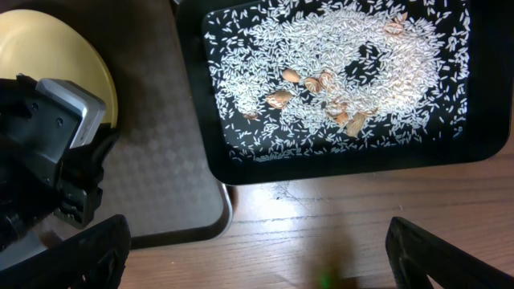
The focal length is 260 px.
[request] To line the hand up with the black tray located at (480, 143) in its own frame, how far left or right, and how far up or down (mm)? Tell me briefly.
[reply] You'd move 216 millimeters right and 32 millimeters down.
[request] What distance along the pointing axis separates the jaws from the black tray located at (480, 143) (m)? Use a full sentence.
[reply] The black tray located at (480, 143) lies ahead of the gripper tips, along the gripper axis, by 0.155 meters.
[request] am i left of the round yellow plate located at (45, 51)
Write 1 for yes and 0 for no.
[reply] 0
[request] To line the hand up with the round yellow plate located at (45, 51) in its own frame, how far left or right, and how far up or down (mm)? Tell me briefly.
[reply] Move the gripper 247 millimeters left and 43 millimeters up.
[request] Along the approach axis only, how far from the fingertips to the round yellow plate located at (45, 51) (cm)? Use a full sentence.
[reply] To be level with the round yellow plate located at (45, 51), the gripper must still advance 24.6 centimeters.
